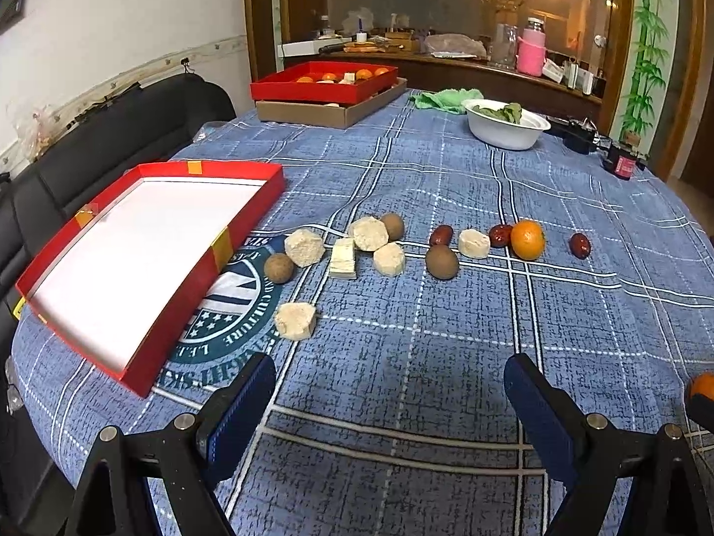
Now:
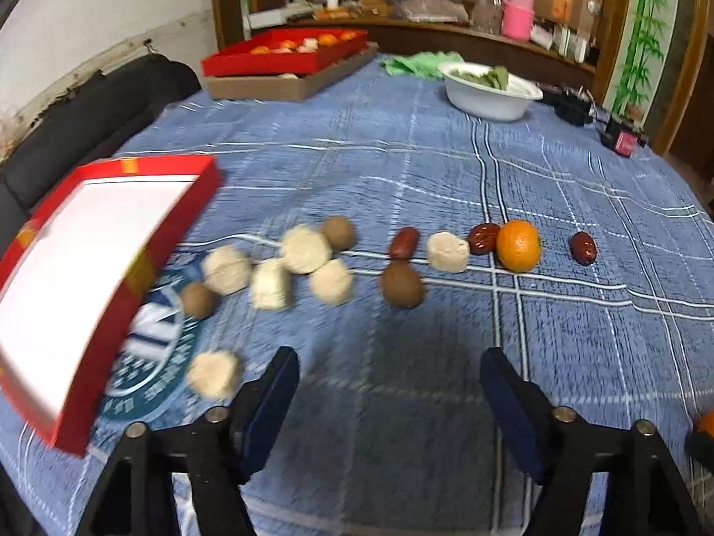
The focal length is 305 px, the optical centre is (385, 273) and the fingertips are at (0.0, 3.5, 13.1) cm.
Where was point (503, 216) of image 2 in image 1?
[515, 222]
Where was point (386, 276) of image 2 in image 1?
[428, 258]
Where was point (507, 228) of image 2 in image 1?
[518, 226]
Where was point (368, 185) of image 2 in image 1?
[412, 195]
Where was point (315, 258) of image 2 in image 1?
[377, 240]
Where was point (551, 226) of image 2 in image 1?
[554, 230]
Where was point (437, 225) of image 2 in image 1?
[465, 226]
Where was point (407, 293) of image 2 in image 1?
[446, 266]
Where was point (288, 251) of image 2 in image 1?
[356, 234]
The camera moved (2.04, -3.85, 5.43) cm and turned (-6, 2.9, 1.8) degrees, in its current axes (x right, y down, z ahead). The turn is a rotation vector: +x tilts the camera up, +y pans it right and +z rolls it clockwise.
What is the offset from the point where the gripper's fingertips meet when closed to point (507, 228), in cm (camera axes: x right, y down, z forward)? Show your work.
Match in image 1: (518, 226)
Lens distortion: too large to triangulate
Depth by eye ≈ 17.5 cm
Right of the camera ≈ 7.5 cm
Down from the camera ≈ -2.7 cm
From the fingertips = (right, down, depth) - fingertips = (7.5, -2.7, 17.5) - (0.0, 3.5, 13.1) = (7.5, -6.2, 4.4) cm
Between the fingers? no
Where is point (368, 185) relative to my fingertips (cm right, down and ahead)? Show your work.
Match in image 1: (412, 195)
Lens distortion: small
With the camera's turn undone = (412, 195) rotated by (6, -2.9, -1.8) degrees = (394, 160)
Disparity in x = 394 - 368 = 26 px
Pixels from centre = 394 - 385 = 9 px
Depth = (focal length * move right - pixels from centre * move ahead) / disparity = (305 * 2.04 - 9 * 5.43) / 26 = (622.2 - 48.87) / 26 = 573.33 / 26 = 22.1 cm
Right of the camera ≈ -1.2 cm
Down from the camera ≈ -6.5 cm
From the fingertips = (right, down, depth) - fingertips = (-1.2, -6.5, 22.1) - (0.0, 3.5, 13.1) = (-1.2, -10.0, 9.0) cm
Between the fingers? no
